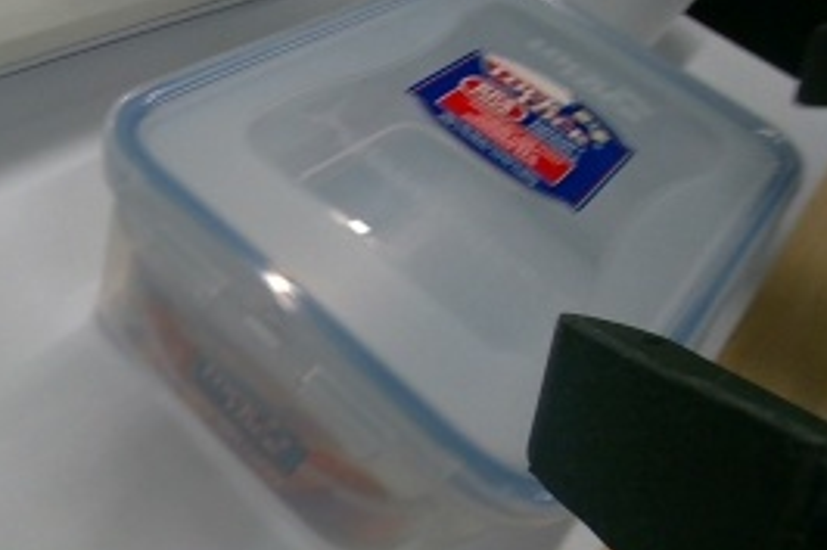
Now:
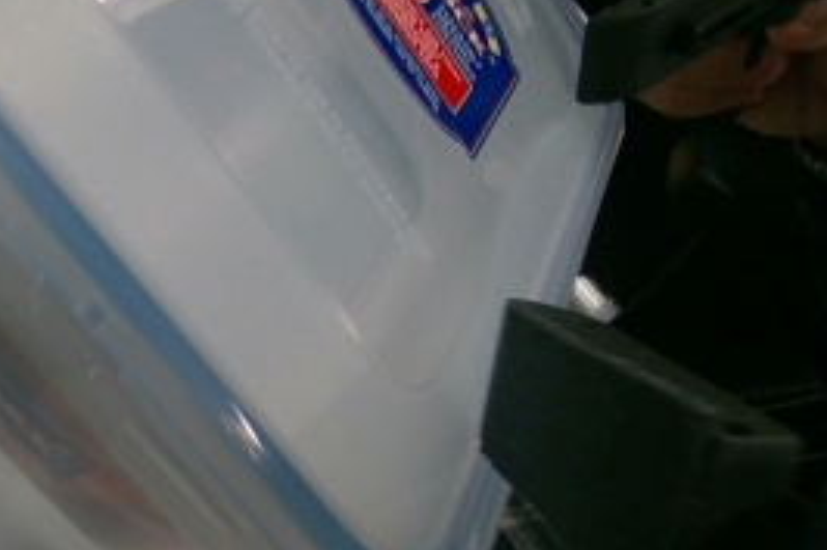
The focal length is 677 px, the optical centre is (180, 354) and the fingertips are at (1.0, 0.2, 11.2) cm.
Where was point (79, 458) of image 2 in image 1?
[296, 446]
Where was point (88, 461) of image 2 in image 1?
[304, 447]
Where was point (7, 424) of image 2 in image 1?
[248, 437]
